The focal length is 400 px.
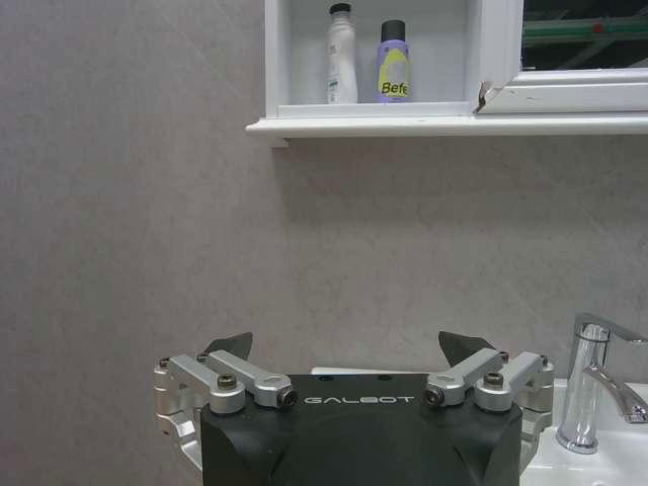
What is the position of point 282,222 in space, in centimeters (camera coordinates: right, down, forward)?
(-7.0, -4.3, 66.1)

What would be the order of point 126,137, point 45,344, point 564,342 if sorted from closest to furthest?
point 564,342
point 126,137
point 45,344

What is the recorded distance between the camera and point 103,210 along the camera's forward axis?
2.299 ft

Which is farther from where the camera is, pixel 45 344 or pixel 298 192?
pixel 45 344

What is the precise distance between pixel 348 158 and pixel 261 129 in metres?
0.167

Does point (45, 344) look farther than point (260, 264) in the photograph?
Yes

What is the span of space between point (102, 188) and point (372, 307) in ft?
1.681

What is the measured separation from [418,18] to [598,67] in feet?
0.846

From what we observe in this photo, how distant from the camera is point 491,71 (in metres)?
0.489

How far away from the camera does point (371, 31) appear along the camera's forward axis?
608mm

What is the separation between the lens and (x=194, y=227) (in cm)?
68.3

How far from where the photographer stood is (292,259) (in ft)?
2.186

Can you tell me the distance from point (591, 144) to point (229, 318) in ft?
2.089

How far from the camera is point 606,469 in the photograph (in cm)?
52.3

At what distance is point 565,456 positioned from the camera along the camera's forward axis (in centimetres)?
54.4

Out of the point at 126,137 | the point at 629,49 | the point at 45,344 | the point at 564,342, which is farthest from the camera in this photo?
the point at 45,344

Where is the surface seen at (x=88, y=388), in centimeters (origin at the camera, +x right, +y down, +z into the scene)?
(-44.8, 26.6, 74.7)

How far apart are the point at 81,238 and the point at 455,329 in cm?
67.0

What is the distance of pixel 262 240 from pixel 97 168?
12.66 inches

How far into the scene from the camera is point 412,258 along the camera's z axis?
0.639m

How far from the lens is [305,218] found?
2.150 feet

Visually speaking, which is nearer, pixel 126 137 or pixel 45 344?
pixel 126 137

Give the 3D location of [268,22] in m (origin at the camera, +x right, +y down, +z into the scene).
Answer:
(-0.076, -0.303, 0.530)
